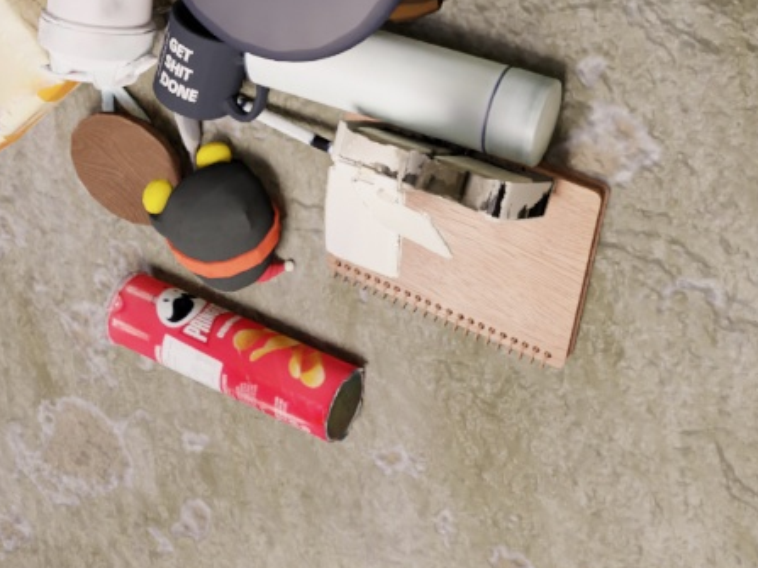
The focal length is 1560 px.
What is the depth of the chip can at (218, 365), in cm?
136.0
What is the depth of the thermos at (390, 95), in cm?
114.4
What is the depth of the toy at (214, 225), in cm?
130.2
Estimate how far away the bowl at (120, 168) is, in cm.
136.7
